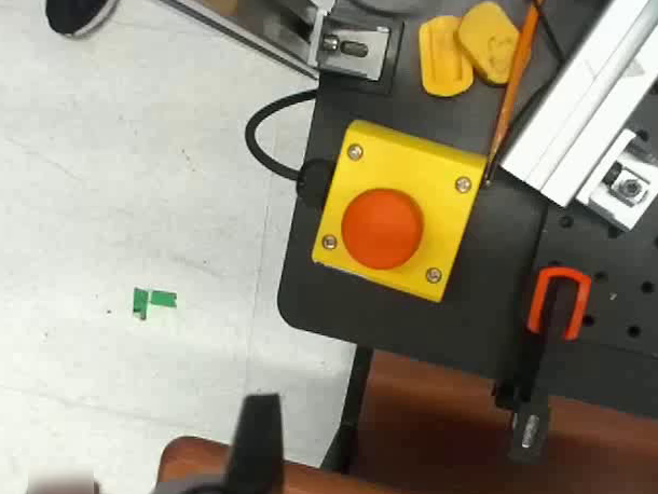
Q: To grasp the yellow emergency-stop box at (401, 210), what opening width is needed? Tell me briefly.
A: The yellow emergency-stop box at (401, 210) is roughly 80 mm across.
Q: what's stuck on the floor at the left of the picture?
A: small bits of green tape
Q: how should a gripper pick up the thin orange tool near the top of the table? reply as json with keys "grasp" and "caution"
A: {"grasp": "close the fingers across its narrow handle, around the middle", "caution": "keep clear of the metal rail and the cable beside it"}
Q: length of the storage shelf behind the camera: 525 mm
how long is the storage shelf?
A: 525 mm
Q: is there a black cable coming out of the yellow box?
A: yes, there is
